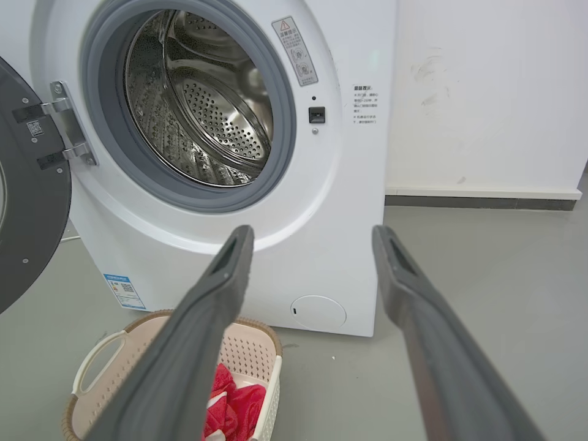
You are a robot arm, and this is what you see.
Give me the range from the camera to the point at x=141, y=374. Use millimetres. 62 mm
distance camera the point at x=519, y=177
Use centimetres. 95.2 cm
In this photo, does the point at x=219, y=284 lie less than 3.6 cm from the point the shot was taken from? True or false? false
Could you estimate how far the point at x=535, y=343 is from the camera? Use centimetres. 60.8 cm
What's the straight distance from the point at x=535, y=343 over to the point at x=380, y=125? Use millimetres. 597 mm
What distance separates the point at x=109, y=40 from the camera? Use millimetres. 432 mm
